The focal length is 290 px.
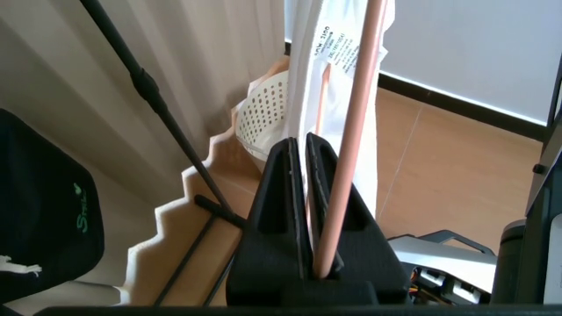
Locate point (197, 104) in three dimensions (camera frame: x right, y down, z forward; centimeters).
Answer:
(-31.0, -21.0, 109.1)

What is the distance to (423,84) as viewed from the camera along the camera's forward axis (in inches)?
51.70

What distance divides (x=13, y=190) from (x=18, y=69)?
0.947 feet

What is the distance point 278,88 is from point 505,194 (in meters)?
0.994

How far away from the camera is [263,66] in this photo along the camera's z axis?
1.427 metres

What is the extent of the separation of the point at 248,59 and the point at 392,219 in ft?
2.990

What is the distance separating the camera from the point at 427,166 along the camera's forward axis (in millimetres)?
1221

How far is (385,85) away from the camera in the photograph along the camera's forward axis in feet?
4.669

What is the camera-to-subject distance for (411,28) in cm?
113.6

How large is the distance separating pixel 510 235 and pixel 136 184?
39.95 inches

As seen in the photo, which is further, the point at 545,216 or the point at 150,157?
the point at 150,157

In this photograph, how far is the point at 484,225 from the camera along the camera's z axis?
3.502ft

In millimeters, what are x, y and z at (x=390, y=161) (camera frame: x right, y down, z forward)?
(493, 10, 1255)

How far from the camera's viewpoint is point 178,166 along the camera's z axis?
1164 millimetres

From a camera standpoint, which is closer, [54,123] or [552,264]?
[552,264]

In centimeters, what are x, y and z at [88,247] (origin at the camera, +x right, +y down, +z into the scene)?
(-36.8, 17.3, 54.9)

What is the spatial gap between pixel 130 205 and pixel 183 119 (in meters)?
0.362

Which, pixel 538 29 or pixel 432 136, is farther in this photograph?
pixel 432 136

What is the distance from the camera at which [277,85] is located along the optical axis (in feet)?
3.778

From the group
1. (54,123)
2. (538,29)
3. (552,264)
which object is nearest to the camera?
(552,264)

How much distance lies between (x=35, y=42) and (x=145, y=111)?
0.341 meters

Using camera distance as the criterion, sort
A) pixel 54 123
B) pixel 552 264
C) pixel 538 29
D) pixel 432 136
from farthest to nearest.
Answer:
pixel 432 136
pixel 538 29
pixel 54 123
pixel 552 264

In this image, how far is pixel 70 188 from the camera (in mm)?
524
